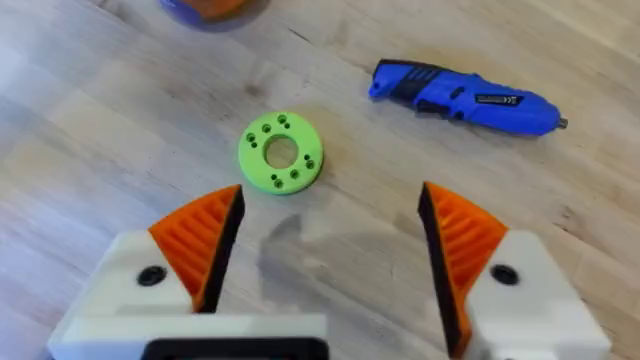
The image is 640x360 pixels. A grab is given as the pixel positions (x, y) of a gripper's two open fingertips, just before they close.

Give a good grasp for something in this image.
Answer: [[281, 155], [327, 136]]

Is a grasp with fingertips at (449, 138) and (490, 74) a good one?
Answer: Yes

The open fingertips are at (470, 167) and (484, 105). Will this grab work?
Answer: No

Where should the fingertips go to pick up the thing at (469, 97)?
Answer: [[460, 133], [469, 70]]

